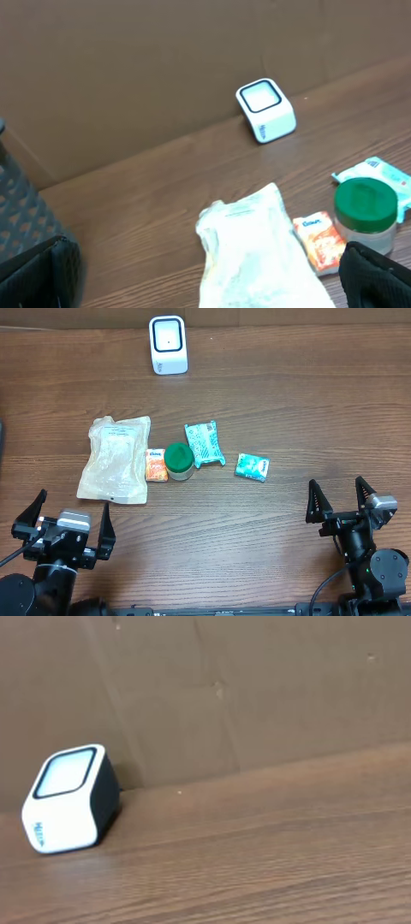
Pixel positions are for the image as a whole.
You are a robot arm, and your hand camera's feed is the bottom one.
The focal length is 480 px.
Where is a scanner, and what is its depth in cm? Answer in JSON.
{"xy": [74, 799], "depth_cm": 55.3}
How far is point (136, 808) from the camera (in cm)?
63.7
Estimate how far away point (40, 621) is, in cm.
60.9
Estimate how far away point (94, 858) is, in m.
0.54
